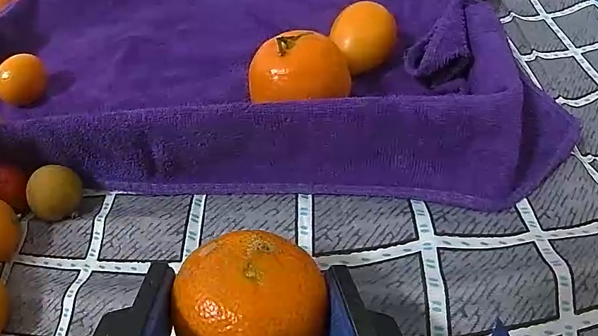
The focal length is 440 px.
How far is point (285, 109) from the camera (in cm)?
14.8
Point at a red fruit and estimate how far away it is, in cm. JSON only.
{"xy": [2, 183], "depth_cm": 17.7}
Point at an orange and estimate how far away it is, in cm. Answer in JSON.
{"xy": [249, 295], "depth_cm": 9.9}
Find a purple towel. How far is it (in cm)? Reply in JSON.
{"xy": [143, 46], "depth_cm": 26.7}
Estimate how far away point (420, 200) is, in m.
0.148
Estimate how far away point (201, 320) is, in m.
0.099
